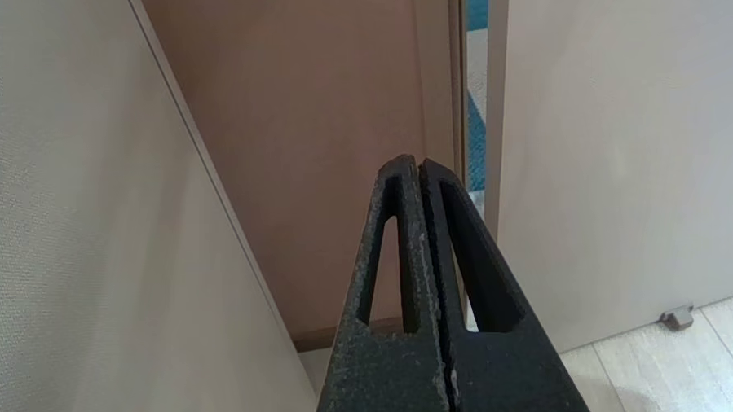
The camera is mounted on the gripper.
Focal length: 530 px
i need the depth for the small door stop at column 677, row 317
I need it in meters. Digits only.
=> 0.831
Do you think the spot at pixel column 256, row 411 or the spot at pixel column 532, row 248 is closer to the camera?
=> spot at pixel column 256, row 411
How much is the distance from the spot at pixel column 51, row 296 to the small door stop at column 677, row 317? I need it in meters. Digits only.
=> 0.869
What's the z-distance of the spot at pixel column 496, row 165 from the camera? I need it in meters. Digits only.
=> 0.584
Could you estimate how far the spot at pixel column 668, row 122 is from the camera? I need it in meters. Digits only.
=> 0.557
For my depth test, please say which of the spot at pixel column 51, row 296 and the spot at pixel column 561, row 166 is the farther object.
=> spot at pixel column 561, row 166
Depth reading at the spot at pixel column 214, row 403? I need it in meters. Digits only.
=> 0.435
